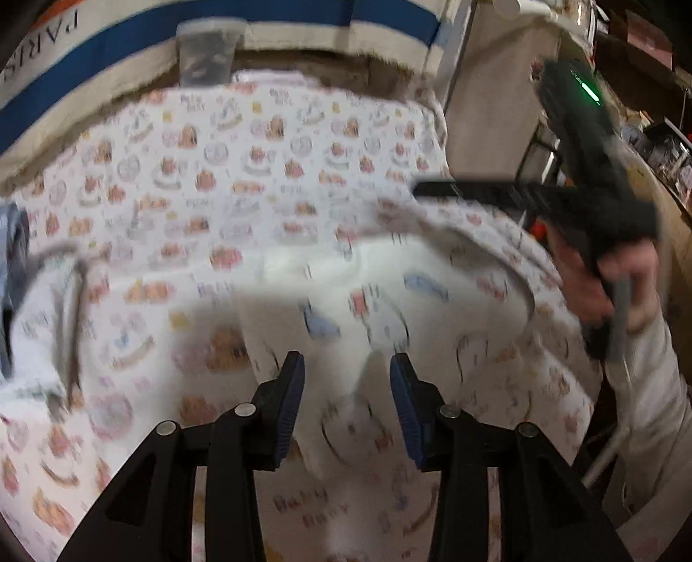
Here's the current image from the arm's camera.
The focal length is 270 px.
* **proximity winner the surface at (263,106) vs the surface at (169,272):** The surface at (169,272).
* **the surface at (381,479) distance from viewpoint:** 12.8 cm.
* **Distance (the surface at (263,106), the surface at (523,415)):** 48.5 cm.
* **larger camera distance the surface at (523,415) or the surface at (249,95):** The surface at (249,95).
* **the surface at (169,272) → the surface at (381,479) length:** 22.9 cm.
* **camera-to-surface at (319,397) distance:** 14.4 cm.
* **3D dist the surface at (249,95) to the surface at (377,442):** 43.2 cm.
